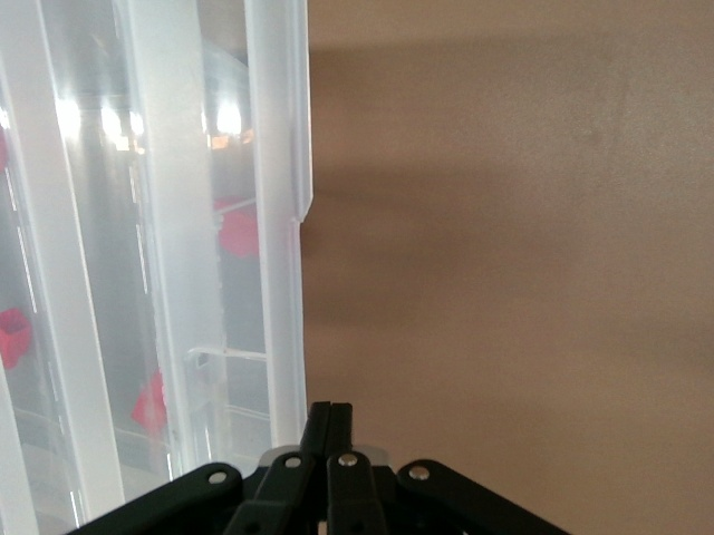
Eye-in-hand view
Q1. The point at 272,168 — depth? Answer in cm. Return JSON.
A1. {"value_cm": 16.8}

Q2. what is distance of the spot at pixel 452,307 to the camera
Answer in cm. Return JSON.
A2. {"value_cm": 31.5}

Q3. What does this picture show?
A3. A black robot gripper is next to a translucent plastic container with some red objects visible through it, on a plain brown surface.

Q4. How far is the spot at pixel 683,315 from me, looking through this camera? Answer in cm. Return JSON.
A4. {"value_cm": 27.3}

